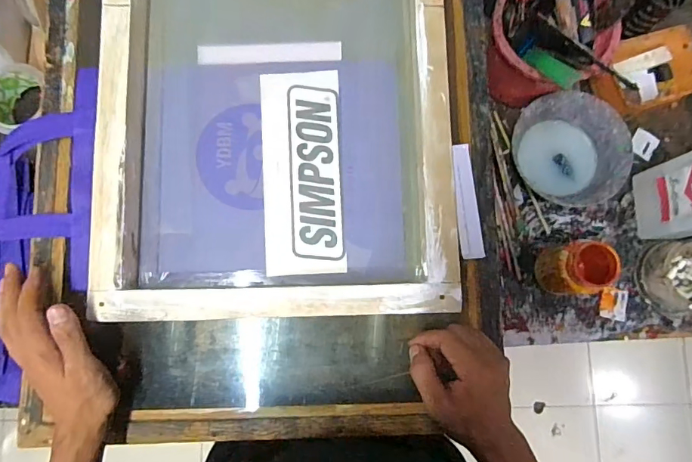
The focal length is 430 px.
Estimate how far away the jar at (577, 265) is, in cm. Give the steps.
Edges: (533, 268), (621, 268)
Real size ≈ 11.4 cm
Size in the image = 621 - 533 = 88 px
Distance = focal length × real size / size in the image = 430 × 11.4 / 88 = 55.7 cm
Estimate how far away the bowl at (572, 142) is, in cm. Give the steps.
Edges: (511, 150), (633, 150)
Real size ≈ 16.9 cm
Size in the image = 633 - 511 = 122 px
Distance = focal length × real size / size in the image = 430 × 16.9 / 122 = 59.6 cm
